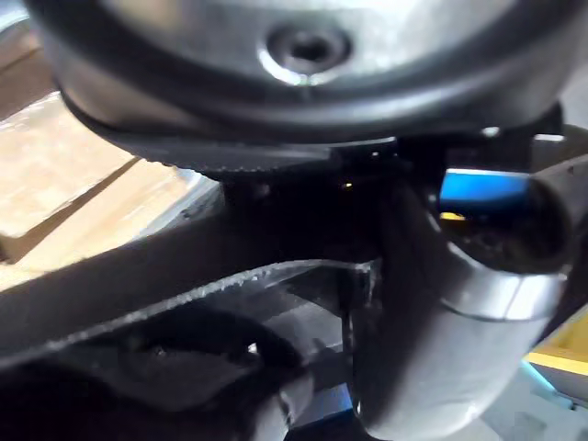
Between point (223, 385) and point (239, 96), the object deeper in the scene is point (223, 385).
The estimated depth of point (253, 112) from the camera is 4.7 centimetres.
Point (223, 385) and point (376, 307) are 4.9 centimetres apart.
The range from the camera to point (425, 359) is 5.5 centimetres.
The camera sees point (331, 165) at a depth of 6.6 centimetres.
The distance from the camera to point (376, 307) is 6.6 centimetres.
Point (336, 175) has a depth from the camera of 6.8 centimetres.
